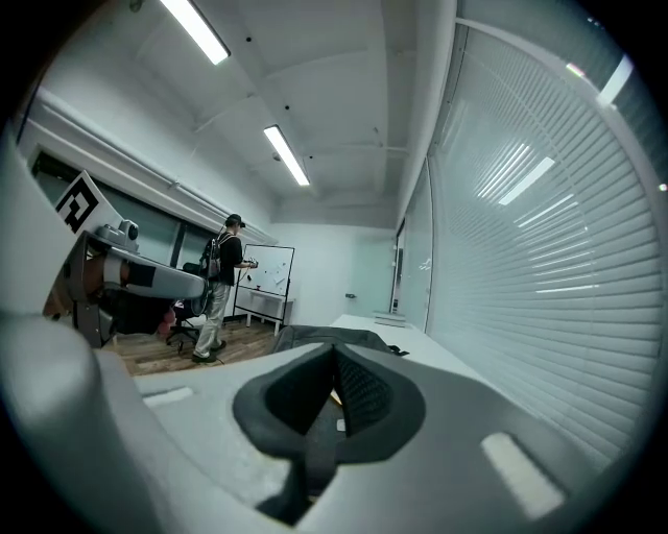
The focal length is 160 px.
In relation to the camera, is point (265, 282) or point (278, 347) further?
point (265, 282)

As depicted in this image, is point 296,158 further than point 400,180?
No

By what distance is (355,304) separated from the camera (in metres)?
3.069

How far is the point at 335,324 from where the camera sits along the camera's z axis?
3.053 feet

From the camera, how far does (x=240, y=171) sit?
266.6 centimetres

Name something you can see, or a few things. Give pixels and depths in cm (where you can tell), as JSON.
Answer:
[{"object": "backpack", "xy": [324, 336], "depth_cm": 44.0}, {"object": "person", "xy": [220, 298]}, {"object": "whiteboard", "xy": [267, 270], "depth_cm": 291.7}]

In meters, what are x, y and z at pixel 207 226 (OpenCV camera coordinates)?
(-2.322, -0.705, 2.332)

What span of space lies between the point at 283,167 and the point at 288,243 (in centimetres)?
170.4

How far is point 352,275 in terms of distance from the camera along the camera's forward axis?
3.181m

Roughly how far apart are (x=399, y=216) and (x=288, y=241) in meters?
2.520

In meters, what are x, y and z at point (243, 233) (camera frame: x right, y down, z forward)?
(-1.996, -0.710, 3.085)

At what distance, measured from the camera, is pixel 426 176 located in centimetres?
126.6

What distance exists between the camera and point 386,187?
322.5cm

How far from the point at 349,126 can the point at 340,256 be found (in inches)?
93.40

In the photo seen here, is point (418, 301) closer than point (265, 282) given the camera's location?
Yes

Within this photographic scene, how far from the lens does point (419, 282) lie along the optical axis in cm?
128.6

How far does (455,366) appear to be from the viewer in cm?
42.0

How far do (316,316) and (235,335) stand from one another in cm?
159.8
